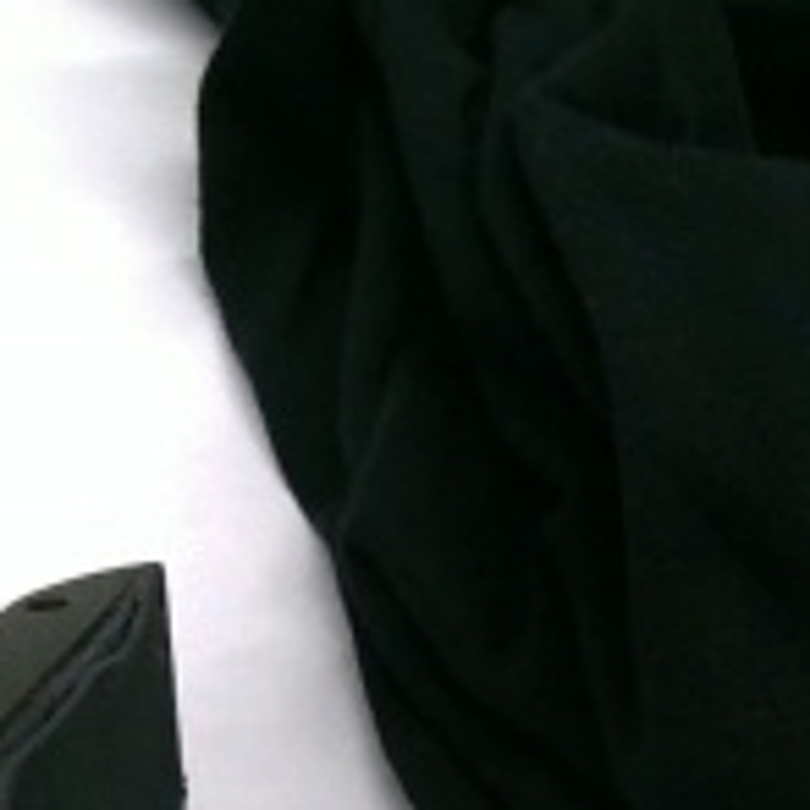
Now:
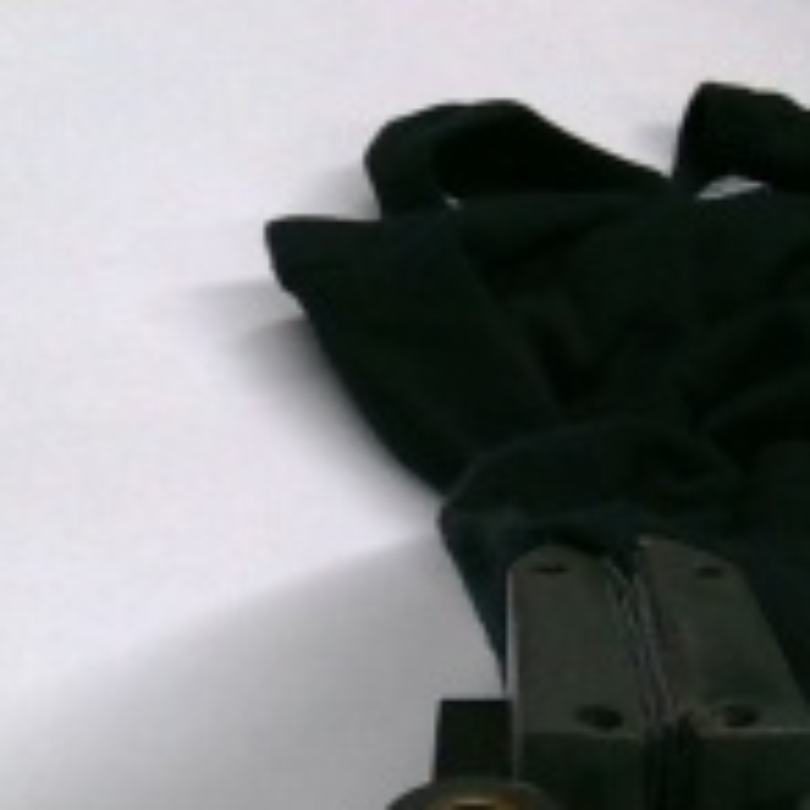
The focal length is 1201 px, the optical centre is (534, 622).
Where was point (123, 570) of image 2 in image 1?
out of view
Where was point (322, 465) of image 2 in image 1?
[146, 67]
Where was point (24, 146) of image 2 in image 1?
out of view
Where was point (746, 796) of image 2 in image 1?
on the gripper
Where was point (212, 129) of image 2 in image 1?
out of view
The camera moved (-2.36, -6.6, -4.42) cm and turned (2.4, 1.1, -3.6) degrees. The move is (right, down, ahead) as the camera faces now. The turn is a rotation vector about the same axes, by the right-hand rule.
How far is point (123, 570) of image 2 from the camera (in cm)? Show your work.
In image 1: out of view, so can't triangulate
Depth: about 24.3 cm
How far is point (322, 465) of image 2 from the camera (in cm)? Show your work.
In image 1: (146, 67)
Lens distortion: small
Corrected for the turn = (146, 67) rotated by (-2.4, -1.1, 3.6) degrees = (162, 100)
Shift in y = 100 - 465 = -365 px
Pixels from centre = 100 - 622 = -522 px
Depth = (focal length * move down - pixels from centre * move ahead) / shift = (1201 * (-6.6) - (-522) * (-4.42)) / (-365) = (-7926.6 - 2307.24) / (-365) = -10233.84 / (-365) = 28.0 cm
